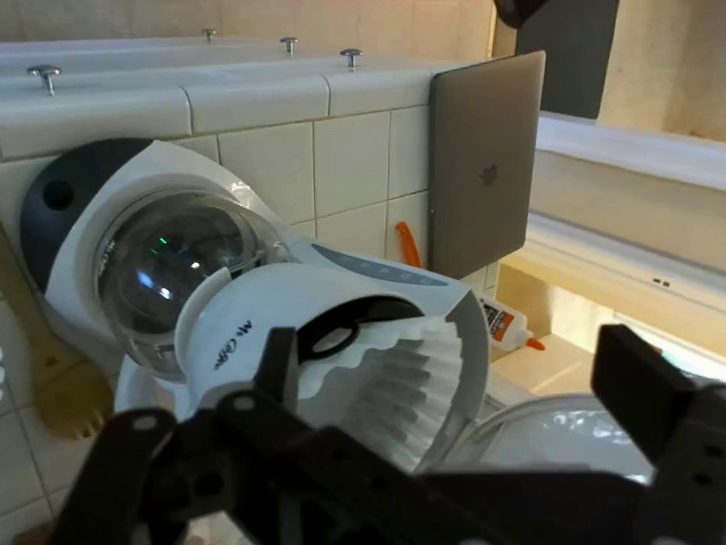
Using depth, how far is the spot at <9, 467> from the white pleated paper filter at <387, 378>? 40.2 centimetres
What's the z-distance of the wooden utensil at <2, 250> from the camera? 43.8 centimetres
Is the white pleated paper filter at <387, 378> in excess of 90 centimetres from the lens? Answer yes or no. no
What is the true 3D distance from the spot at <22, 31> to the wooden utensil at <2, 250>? 92.0 centimetres
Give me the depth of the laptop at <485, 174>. 81.5 centimetres
